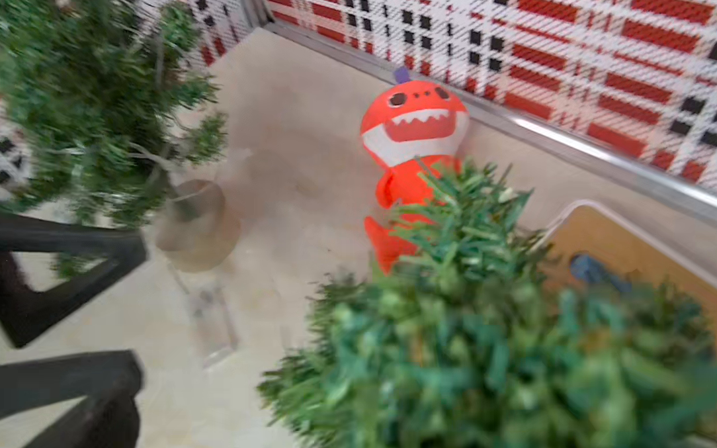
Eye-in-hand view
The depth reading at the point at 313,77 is 27.3 inches.
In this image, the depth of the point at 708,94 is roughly 18.4 inches.
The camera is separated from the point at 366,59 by 28.5 inches.
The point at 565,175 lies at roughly 21.2 inches from the camera.
